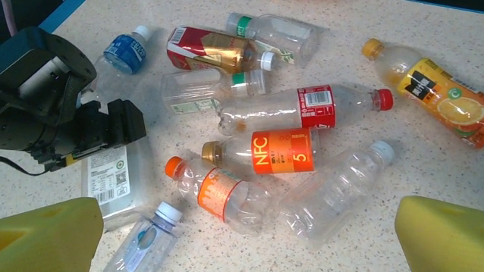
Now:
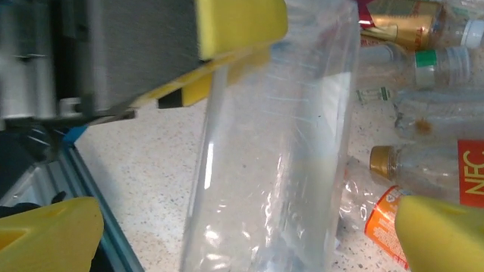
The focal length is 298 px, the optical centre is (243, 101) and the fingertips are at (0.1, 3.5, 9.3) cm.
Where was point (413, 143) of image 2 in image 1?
[232, 137]
